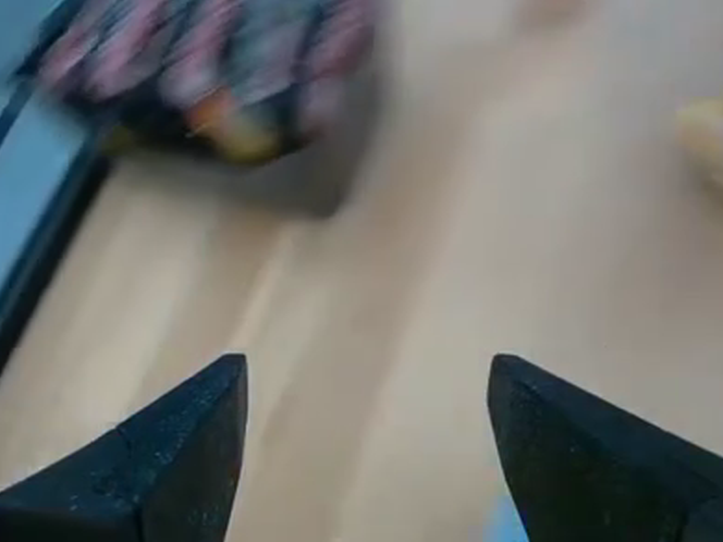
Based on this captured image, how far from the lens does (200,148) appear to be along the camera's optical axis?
1.067 feet

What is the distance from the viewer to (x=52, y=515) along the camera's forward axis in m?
0.042

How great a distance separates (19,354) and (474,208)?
0.991 ft

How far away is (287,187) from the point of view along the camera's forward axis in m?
0.327

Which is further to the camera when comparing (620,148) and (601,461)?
(620,148)

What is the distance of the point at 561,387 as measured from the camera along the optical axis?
9.3 cm

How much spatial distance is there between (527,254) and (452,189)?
0.060 meters

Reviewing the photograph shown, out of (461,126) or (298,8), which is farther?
(461,126)

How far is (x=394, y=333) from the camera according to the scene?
334mm

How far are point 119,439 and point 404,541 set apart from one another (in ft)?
0.826

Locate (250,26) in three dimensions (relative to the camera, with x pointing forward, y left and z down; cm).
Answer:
(32.3, 6.1, -13.3)

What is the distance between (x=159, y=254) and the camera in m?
0.384

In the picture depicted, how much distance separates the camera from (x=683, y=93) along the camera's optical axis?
361 mm

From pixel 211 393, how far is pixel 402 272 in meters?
0.267

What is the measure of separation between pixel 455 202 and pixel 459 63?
10.5 cm

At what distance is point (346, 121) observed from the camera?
331 mm

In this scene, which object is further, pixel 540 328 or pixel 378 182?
pixel 378 182

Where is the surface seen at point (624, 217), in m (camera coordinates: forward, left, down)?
(0.337, -0.142, -0.029)

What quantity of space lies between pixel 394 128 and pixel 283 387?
179 mm

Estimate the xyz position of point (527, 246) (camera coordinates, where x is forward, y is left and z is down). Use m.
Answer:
(0.340, -0.091, -0.013)

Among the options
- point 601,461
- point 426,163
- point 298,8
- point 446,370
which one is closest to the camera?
point 601,461

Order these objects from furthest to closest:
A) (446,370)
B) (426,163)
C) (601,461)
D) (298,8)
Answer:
1. (426,163)
2. (446,370)
3. (298,8)
4. (601,461)

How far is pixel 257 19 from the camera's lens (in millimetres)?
326
